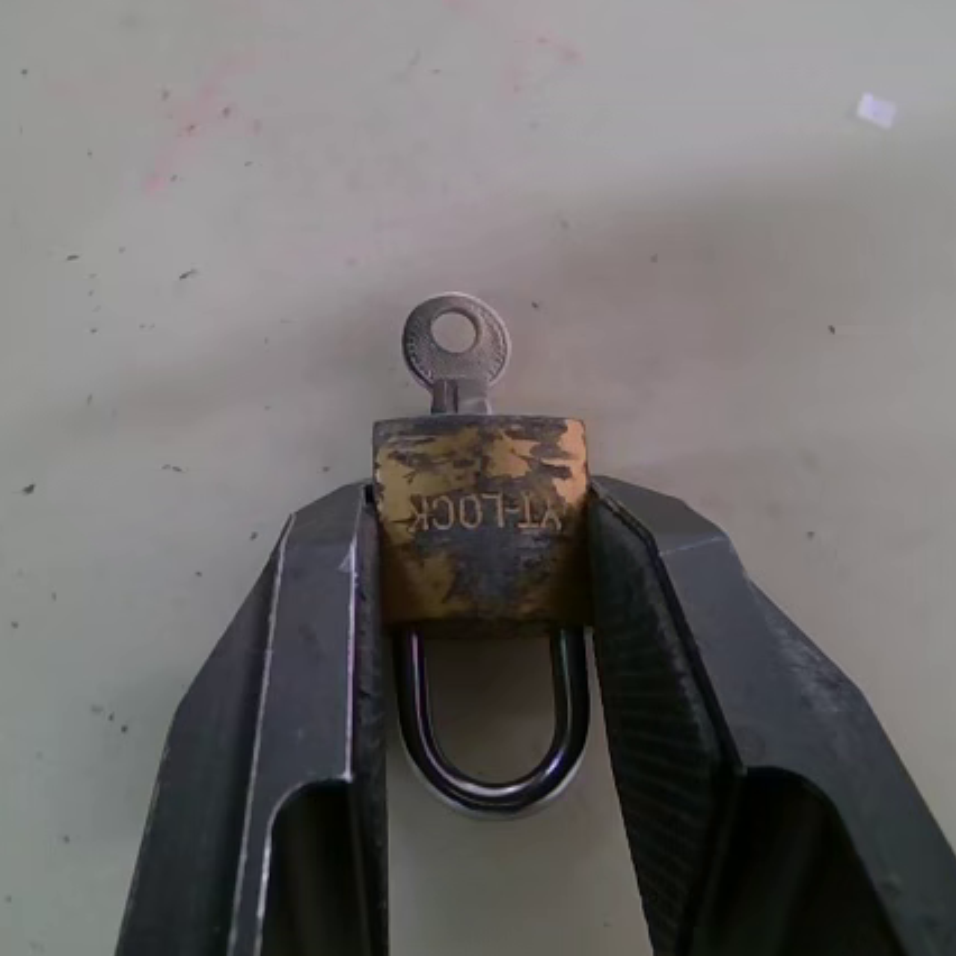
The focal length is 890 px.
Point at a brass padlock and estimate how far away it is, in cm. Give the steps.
Pixel: (479, 515)
Opposite edges: (481, 416), (481, 622)
Size in the image = 622 − 416 = 206 px
True size ≈ 2.2 cm
Depth = focal length × true size ÷ size in the image = 890 × 2.2 ÷ 206 = 9.5 cm
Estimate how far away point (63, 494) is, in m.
0.111
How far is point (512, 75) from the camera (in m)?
0.125
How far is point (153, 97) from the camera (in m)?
0.126
